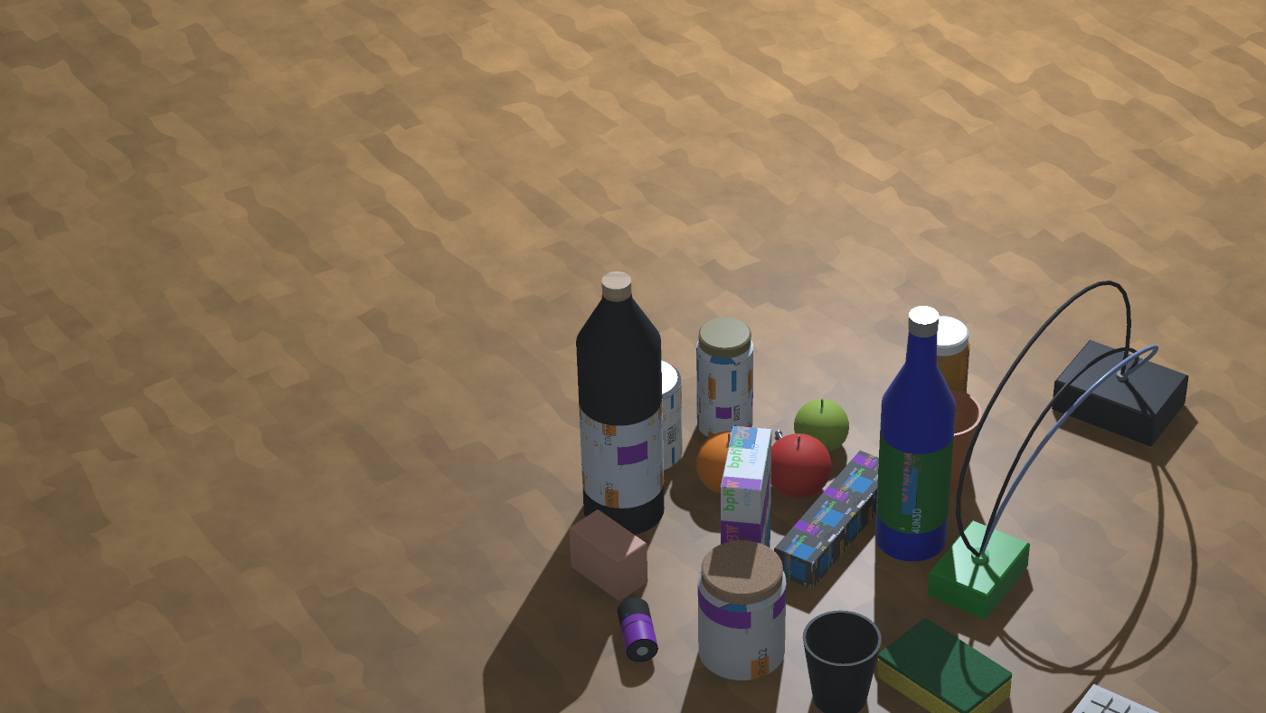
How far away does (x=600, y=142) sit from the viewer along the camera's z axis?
11.179ft

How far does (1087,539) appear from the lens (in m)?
2.795

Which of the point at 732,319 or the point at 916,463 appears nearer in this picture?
the point at 916,463

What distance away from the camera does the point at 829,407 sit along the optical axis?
2.890 m

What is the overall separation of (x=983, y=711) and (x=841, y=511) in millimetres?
298

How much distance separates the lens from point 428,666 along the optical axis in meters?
2.670

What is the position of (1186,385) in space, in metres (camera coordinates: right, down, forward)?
(0.624, 0.033, 2.947)

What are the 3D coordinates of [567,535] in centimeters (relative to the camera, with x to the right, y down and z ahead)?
(-7.1, 19.2, 281.9)

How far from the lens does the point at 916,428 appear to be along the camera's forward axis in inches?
104.73

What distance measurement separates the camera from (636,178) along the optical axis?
10.961 feet

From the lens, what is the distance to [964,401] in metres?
2.846

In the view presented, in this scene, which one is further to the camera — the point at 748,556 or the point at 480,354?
the point at 480,354

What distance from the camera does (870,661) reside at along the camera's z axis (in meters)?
2.554

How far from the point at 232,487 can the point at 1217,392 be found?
1.117 m

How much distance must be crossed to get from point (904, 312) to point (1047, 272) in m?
0.193

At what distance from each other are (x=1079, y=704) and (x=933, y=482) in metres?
0.277

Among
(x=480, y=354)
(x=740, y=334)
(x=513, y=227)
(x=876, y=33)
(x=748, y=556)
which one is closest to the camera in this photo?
(x=748, y=556)

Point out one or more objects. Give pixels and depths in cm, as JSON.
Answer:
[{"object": "jar", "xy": [741, 610], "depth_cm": 257.7}, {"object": "sponge", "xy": [943, 671], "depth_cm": 260.2}]
